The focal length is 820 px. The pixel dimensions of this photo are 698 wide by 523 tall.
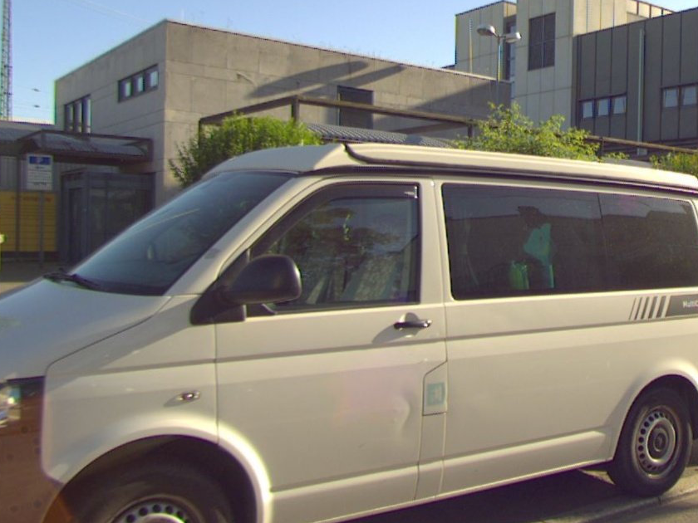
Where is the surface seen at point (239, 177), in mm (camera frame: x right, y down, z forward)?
(-516, -399, 4209)

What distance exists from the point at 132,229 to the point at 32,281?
0.49 metres

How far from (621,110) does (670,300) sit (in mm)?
44999

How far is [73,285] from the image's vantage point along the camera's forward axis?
3951mm

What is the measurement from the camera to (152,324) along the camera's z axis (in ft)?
11.3

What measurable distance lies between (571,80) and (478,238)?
4842 cm

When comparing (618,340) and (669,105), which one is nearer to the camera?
(618,340)

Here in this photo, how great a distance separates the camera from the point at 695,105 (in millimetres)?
41902

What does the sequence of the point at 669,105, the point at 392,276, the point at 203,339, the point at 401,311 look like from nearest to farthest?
the point at 203,339, the point at 401,311, the point at 392,276, the point at 669,105

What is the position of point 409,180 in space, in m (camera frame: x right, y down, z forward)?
(0.30, -0.39, 4.08)

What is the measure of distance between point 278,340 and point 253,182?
2.55 ft

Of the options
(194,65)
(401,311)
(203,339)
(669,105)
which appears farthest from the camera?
(669,105)

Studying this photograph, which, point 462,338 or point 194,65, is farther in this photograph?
point 194,65

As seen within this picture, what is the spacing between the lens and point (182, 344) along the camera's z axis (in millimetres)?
3481

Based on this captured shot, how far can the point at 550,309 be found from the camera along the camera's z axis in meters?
4.36

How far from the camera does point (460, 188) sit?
424 centimetres

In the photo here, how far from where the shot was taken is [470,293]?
13.5 feet

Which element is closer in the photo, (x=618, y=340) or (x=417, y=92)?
(x=618, y=340)

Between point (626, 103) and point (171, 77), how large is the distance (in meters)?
30.9

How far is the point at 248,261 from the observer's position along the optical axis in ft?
11.8

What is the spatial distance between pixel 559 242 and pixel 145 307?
7.23 ft

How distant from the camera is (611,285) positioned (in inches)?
180

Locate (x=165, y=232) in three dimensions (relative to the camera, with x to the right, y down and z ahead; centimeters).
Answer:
(-83, -14, 407)
